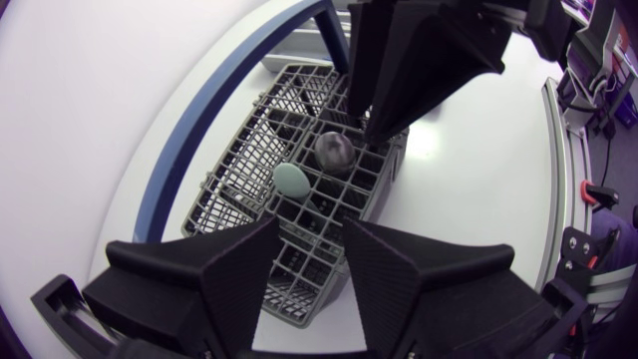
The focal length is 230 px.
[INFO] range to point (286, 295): 14 cm.
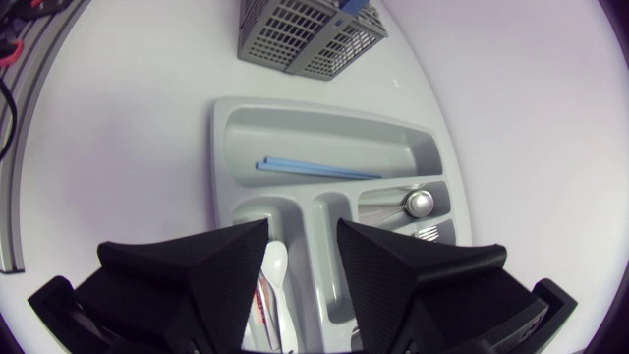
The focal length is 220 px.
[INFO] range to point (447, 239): 31 cm.
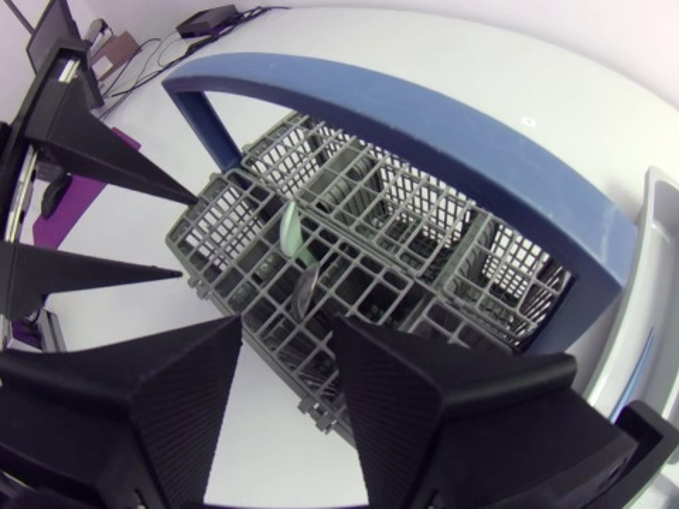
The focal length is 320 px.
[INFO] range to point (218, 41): 70 cm.
